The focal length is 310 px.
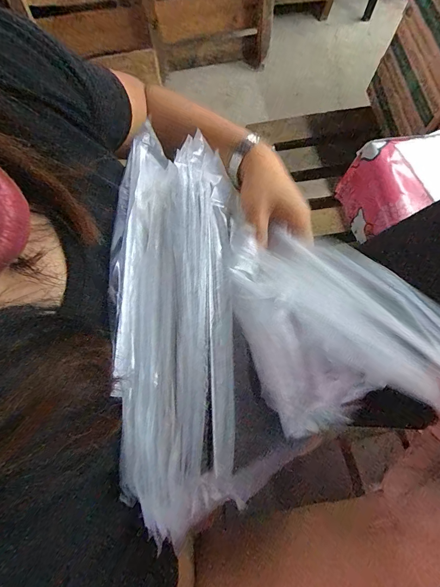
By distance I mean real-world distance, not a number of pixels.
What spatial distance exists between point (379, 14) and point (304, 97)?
2.112ft

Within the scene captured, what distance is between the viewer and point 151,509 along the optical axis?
0.684ft

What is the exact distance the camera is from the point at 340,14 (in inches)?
60.79

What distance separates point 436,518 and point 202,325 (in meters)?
0.190

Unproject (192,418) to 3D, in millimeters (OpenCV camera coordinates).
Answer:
(-21, 95, 236)

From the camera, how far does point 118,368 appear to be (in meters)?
0.235

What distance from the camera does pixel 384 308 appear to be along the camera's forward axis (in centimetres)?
22.1

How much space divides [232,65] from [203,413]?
5.517 feet

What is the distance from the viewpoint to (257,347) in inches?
10.62

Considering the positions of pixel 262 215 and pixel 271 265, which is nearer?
pixel 271 265

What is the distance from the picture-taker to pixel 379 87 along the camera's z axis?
3.746 ft

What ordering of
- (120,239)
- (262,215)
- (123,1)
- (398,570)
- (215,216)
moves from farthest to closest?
(123,1), (262,215), (215,216), (120,239), (398,570)

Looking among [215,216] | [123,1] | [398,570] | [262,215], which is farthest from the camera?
[123,1]

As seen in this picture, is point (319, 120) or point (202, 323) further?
point (319, 120)

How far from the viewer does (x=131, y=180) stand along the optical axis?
0.292 m

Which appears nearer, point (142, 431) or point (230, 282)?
point (142, 431)

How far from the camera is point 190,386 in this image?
0.793ft

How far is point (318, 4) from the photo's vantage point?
1507 mm

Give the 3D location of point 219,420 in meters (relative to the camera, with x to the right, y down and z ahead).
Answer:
(-0.001, 0.096, 0.235)

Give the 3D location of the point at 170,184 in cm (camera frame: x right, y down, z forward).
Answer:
(-4.9, -10.8, 30.7)

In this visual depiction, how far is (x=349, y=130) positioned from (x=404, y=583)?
1.475 m

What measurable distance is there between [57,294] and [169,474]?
0.149 meters

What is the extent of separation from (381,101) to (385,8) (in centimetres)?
82.4
